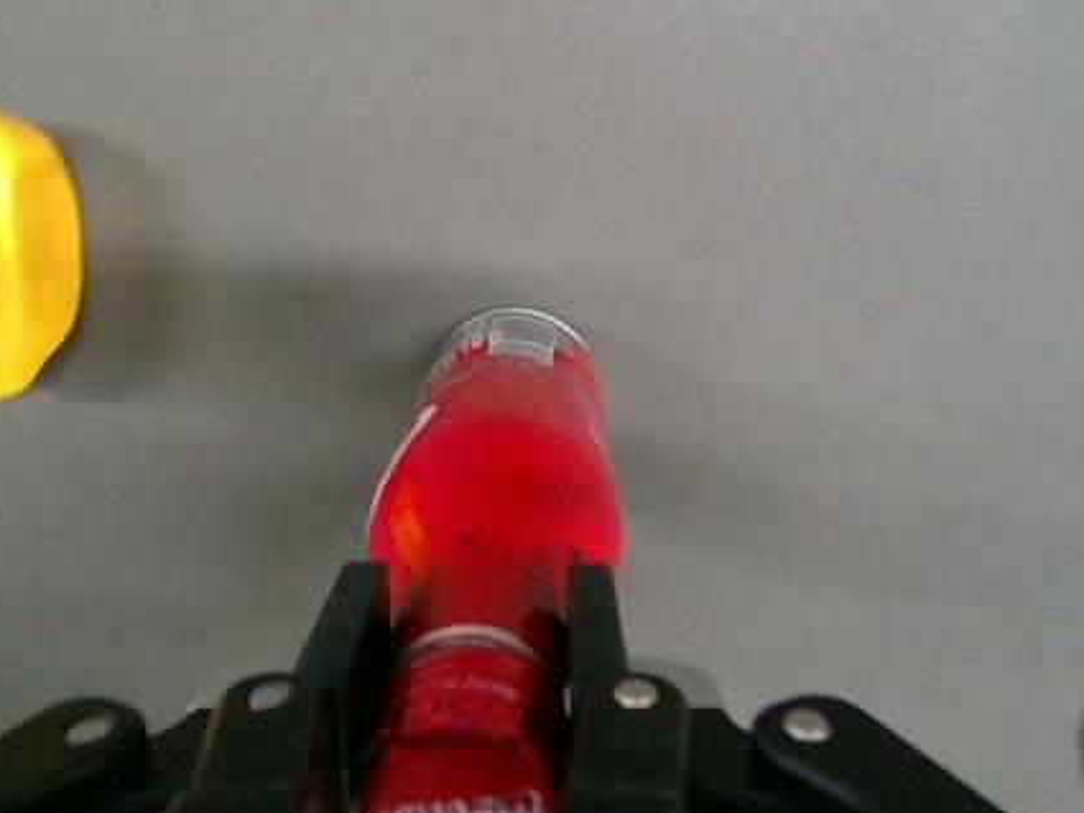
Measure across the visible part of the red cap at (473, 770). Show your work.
Actual size ≈ 2.1 cm
Opposite edges: (371, 770), (549, 770)
Size in pixels = 549 − 371 = 178 px
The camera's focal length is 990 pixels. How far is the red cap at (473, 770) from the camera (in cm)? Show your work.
Distance from the camera = focal length × actual size / size in pixels = 990 × 2.1 / 178 = 11.7 cm
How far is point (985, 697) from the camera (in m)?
0.309
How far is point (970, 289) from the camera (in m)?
0.285
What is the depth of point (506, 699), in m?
0.117
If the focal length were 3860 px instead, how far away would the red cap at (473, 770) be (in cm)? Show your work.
Distance from the camera = focal length × actual size / size in pixels = 3860 × 2.1 / 178 = 45.5 cm
